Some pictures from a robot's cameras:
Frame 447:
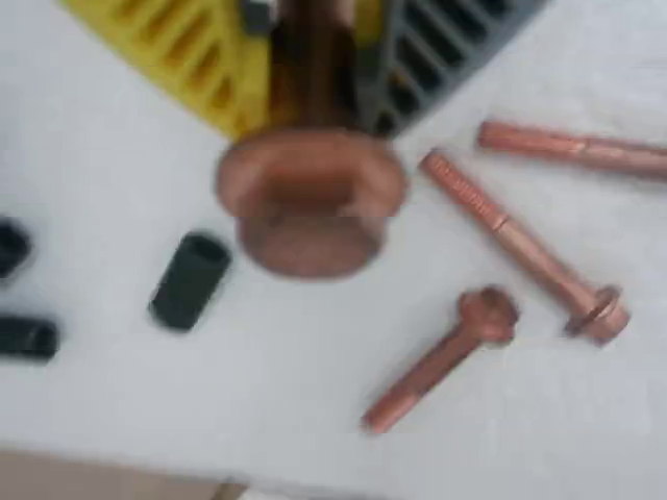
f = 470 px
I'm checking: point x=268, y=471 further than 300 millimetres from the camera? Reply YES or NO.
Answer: NO.
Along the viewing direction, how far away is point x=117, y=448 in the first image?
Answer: About 228 millimetres.
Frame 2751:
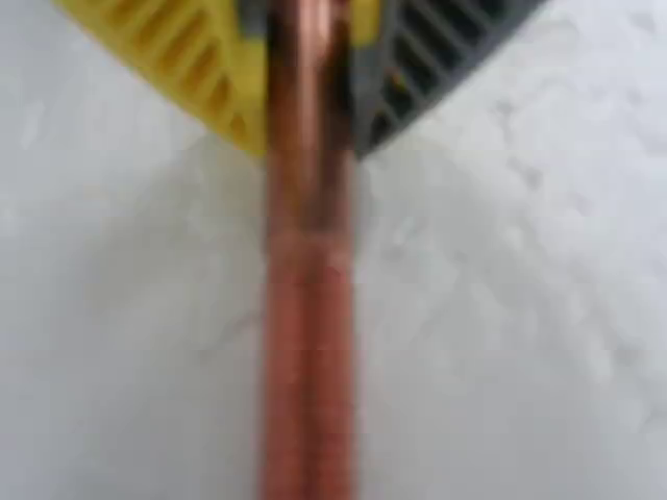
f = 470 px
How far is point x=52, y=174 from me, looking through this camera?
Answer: About 113 millimetres.
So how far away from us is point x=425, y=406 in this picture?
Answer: About 129 millimetres.
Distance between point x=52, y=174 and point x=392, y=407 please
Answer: About 104 millimetres.
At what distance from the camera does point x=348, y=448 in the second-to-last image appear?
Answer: About 219 millimetres.
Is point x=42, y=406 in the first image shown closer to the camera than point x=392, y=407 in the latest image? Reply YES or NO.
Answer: NO.
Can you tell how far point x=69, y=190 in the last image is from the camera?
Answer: About 114 millimetres.
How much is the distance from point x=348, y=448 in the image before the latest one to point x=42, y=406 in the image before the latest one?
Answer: About 147 millimetres.
